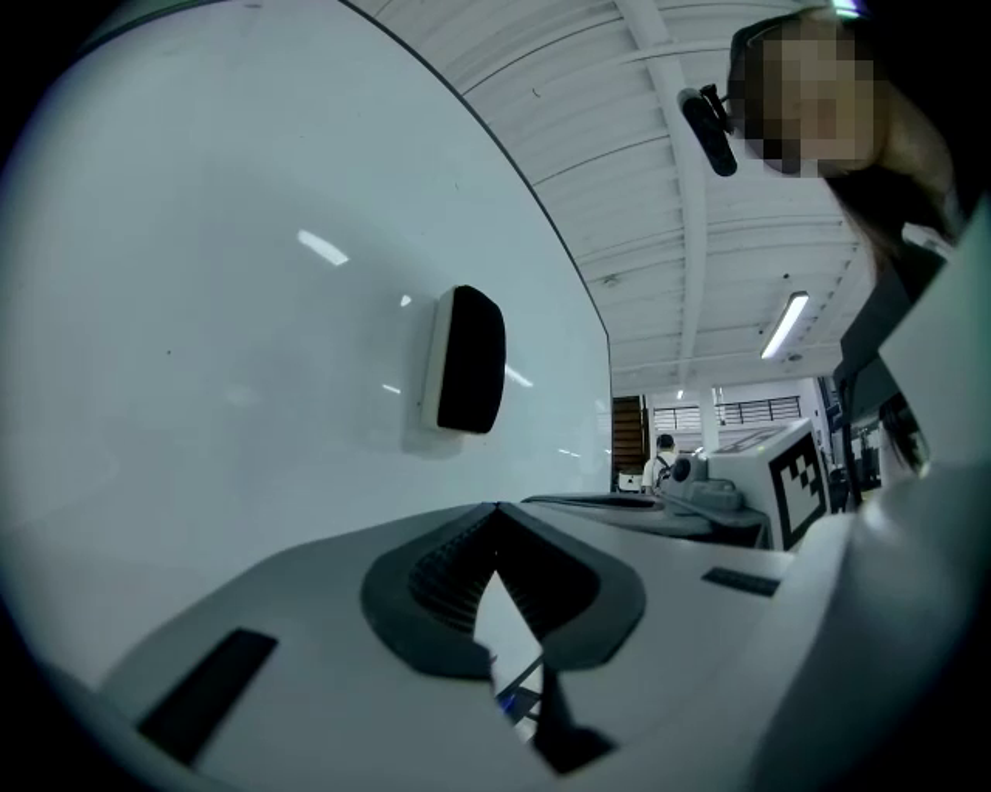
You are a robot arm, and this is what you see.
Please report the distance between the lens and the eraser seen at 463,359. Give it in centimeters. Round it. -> Roughly 17 centimeters.
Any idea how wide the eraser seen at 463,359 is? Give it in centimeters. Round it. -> Roughly 6 centimeters.
